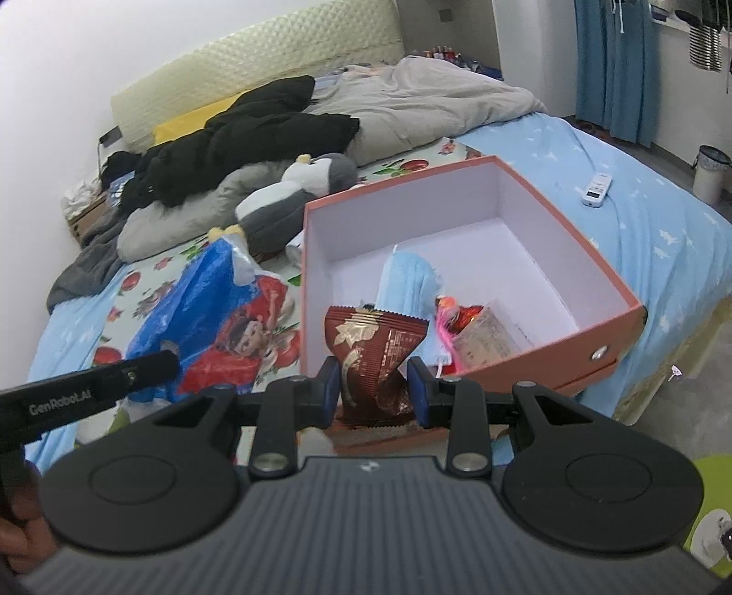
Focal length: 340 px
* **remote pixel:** [597, 189]
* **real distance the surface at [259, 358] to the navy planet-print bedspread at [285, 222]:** Can't see any navy planet-print bedspread.
